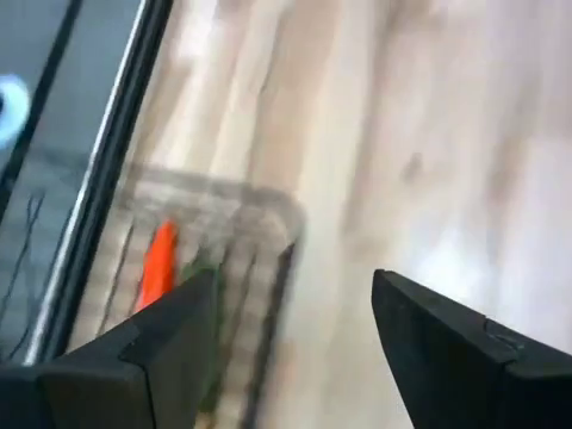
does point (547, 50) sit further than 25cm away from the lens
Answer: yes
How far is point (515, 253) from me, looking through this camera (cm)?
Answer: approximately 30.6cm
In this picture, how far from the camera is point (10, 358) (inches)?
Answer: approximately 14.1in
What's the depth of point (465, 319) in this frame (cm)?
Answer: approximately 7.5cm
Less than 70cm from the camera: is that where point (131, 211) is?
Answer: yes
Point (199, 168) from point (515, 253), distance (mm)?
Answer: approximately 276mm
